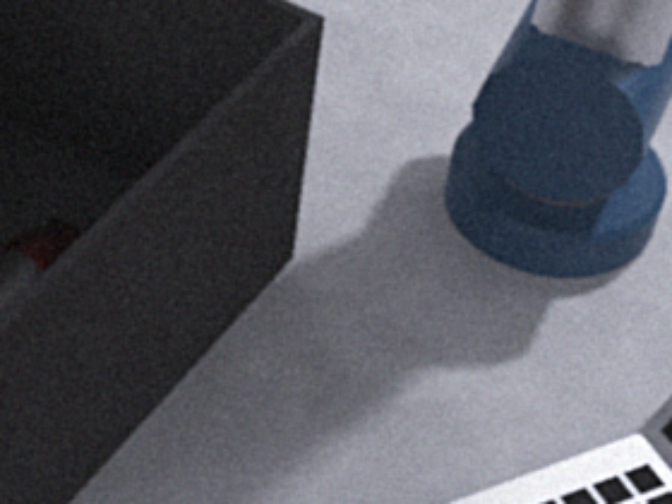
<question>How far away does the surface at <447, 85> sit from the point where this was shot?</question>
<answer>~113.8 cm</answer>
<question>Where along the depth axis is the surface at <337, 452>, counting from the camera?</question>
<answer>~91.7 cm</answer>
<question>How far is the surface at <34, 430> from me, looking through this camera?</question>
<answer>~79.7 cm</answer>
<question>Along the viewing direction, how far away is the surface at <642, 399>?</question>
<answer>~96.6 cm</answer>
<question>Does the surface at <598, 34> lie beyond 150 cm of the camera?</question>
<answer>Nope</answer>
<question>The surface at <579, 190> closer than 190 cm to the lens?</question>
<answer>Yep</answer>
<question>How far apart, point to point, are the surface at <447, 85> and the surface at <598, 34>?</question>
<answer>~21.5 cm</answer>
